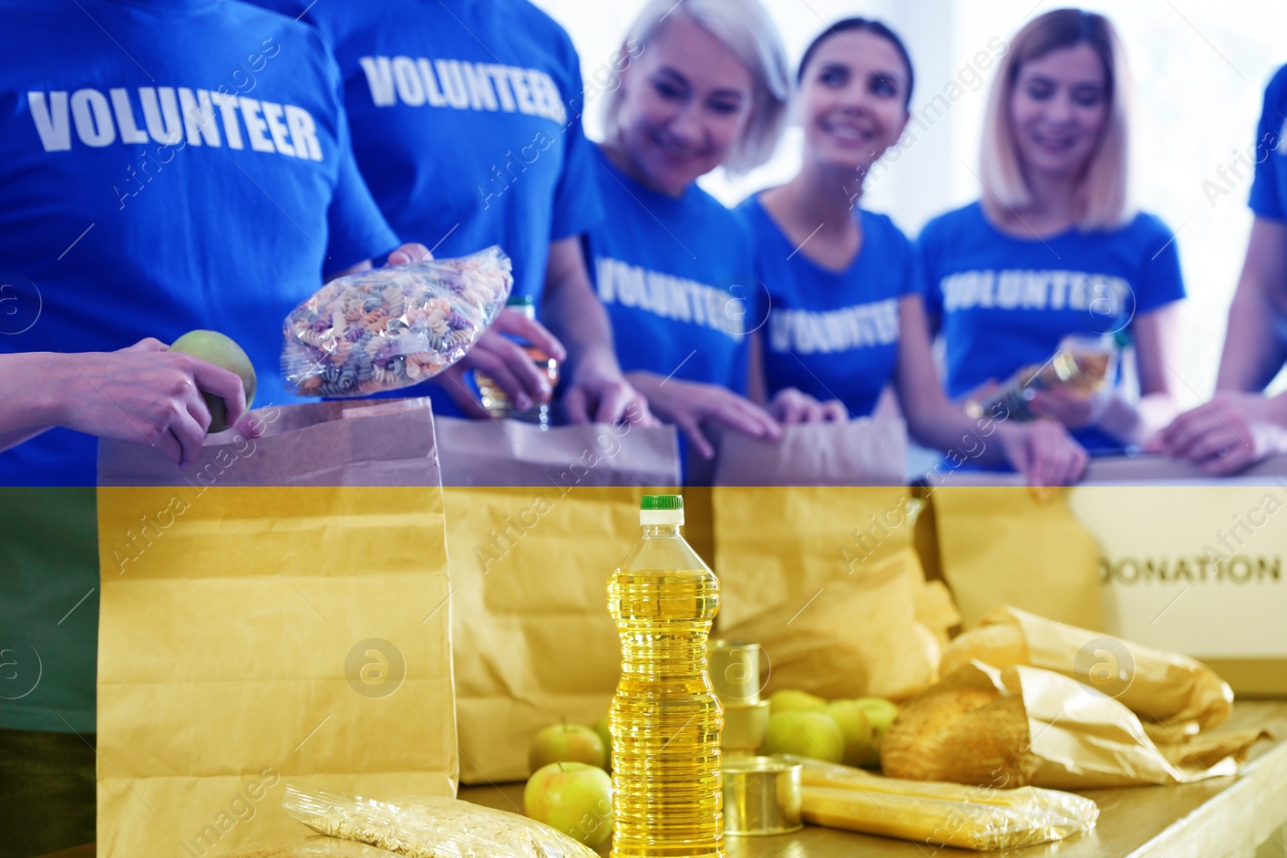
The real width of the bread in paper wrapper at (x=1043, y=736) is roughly 0.10 m.
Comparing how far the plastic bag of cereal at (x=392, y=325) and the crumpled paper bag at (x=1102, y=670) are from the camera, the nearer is the plastic bag of cereal.
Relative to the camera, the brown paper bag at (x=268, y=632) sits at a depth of 1.35 m.
